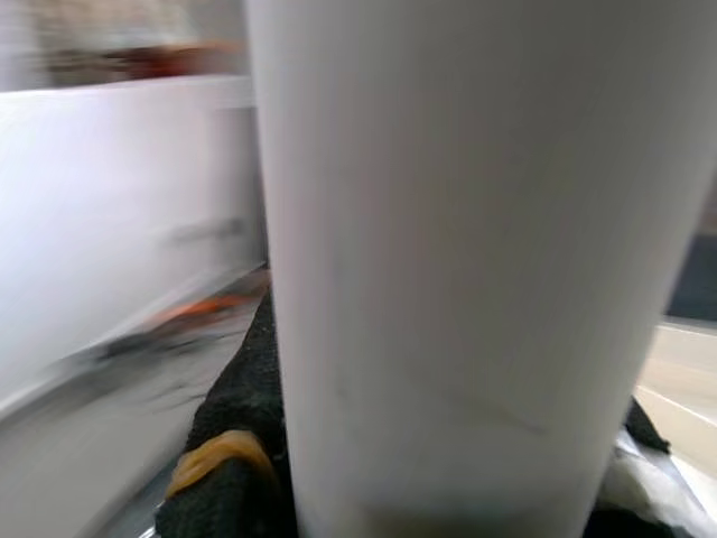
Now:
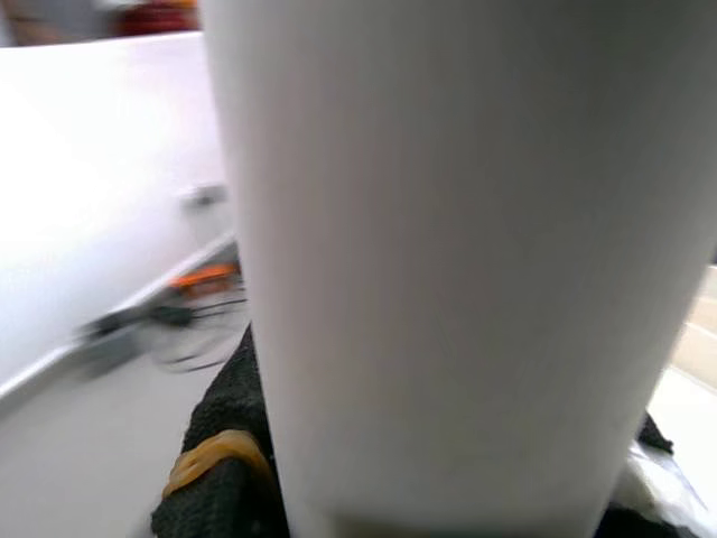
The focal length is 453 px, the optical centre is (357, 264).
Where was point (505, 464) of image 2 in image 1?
out of view
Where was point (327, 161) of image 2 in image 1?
out of view
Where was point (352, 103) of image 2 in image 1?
out of view
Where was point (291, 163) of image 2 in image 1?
out of view
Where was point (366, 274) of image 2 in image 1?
out of view
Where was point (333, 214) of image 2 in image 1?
out of view
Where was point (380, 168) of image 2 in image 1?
out of view
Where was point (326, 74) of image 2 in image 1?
out of view
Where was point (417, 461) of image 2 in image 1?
out of view
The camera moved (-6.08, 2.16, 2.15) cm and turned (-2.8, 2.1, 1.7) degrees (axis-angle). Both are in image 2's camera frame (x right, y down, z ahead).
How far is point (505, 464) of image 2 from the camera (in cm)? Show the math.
Match in image 1: out of view, so can't triangulate
Estimated depth: about 6.5 cm
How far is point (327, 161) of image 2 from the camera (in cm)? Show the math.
Match in image 1: out of view, so can't triangulate
Estimated depth: about 4.8 cm
